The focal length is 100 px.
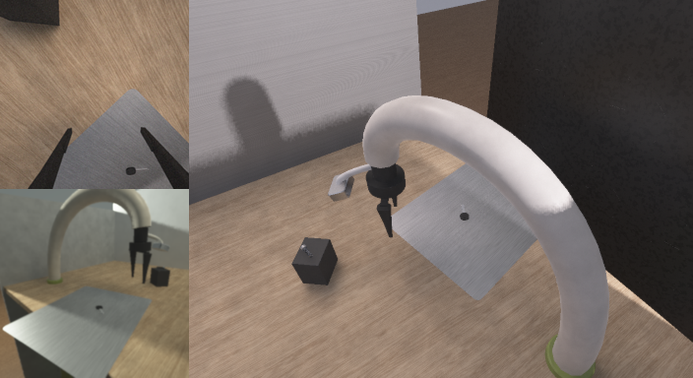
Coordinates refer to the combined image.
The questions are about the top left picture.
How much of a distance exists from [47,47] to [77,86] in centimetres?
7.9

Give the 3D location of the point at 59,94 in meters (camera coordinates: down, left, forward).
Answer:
(0.000, 0.065, 0.197)

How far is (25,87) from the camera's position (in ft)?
0.635

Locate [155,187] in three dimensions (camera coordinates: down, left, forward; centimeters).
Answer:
(26.2, -17.2, 28.6)

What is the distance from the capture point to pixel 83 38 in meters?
0.165

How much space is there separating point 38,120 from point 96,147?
0.139m

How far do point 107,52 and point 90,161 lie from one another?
248 mm

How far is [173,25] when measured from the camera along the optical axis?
15.7 centimetres

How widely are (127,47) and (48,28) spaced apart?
12.6cm

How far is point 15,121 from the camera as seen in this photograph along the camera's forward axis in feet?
0.715

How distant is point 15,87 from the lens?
0.194m

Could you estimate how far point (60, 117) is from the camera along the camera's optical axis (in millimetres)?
214

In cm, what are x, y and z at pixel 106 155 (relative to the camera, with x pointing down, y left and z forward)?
(14.5, -2.9, 24.7)

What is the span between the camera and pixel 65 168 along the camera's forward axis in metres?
0.262

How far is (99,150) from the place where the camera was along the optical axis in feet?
0.795

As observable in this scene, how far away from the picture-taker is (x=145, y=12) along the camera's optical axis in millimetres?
152

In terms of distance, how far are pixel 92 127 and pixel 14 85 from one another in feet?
0.546

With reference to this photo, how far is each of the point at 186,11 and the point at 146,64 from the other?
0.092 meters
